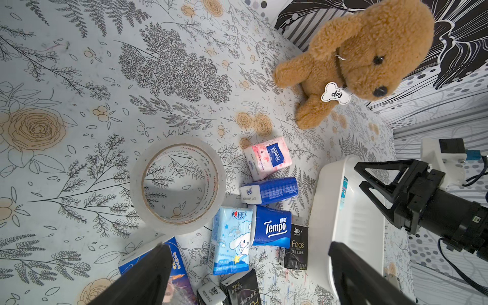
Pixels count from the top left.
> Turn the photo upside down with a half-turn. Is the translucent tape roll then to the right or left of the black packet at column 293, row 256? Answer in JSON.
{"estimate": "right"}
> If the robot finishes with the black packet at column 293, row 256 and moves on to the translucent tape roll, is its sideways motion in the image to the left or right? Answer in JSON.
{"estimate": "left"}
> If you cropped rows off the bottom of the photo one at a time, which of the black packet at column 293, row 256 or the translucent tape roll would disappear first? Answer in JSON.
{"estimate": "the black packet"}
